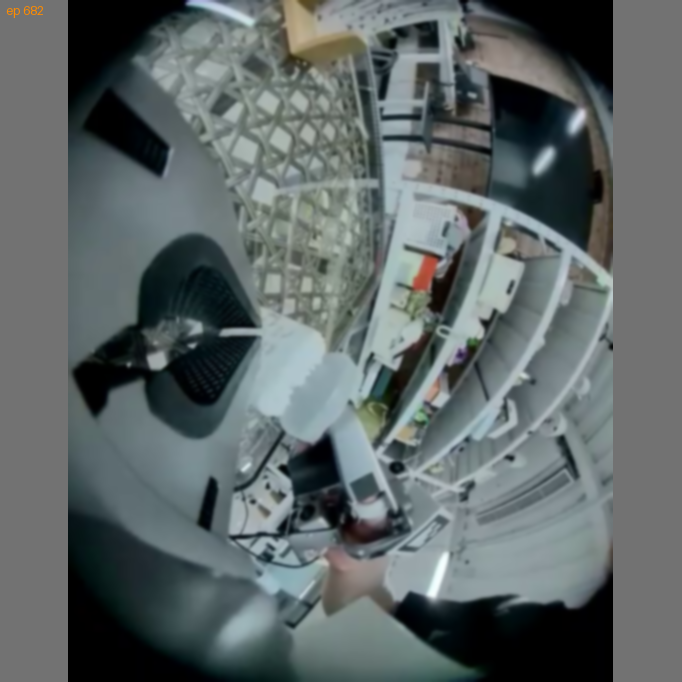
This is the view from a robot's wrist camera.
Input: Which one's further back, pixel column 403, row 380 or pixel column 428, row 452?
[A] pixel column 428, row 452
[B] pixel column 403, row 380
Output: B
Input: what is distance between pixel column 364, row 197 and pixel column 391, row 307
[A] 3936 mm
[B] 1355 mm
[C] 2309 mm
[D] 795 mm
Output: D
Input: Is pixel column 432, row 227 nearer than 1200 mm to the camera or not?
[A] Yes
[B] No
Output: A
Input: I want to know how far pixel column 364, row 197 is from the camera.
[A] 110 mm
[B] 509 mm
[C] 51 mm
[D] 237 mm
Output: D
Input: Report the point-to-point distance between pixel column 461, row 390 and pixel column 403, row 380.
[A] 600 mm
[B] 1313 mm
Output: A
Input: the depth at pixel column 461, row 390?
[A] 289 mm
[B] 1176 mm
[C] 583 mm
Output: B
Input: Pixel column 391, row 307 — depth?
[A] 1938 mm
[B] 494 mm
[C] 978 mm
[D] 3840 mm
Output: C
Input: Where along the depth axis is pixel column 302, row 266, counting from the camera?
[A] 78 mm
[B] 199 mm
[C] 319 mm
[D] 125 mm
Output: B
